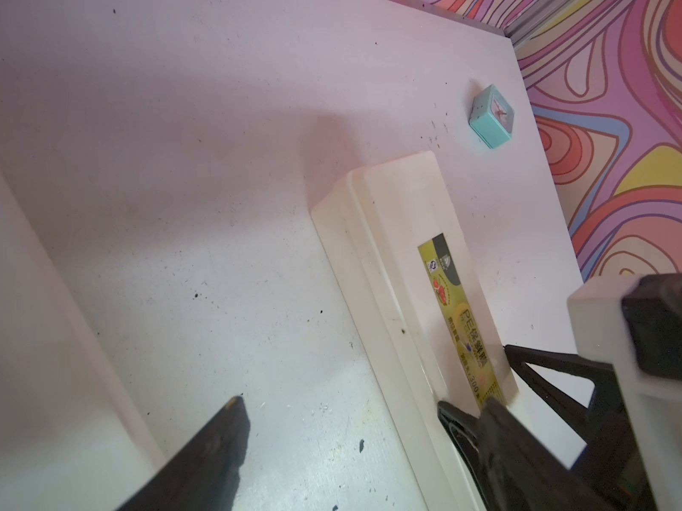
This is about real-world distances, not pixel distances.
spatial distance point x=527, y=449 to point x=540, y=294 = 0.445 metres.
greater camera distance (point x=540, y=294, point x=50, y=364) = Point x=540, y=294.
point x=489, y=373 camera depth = 0.223 metres.
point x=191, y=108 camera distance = 0.222 metres.
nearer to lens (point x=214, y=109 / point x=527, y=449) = Point x=527, y=449.
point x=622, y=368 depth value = 0.120 metres.
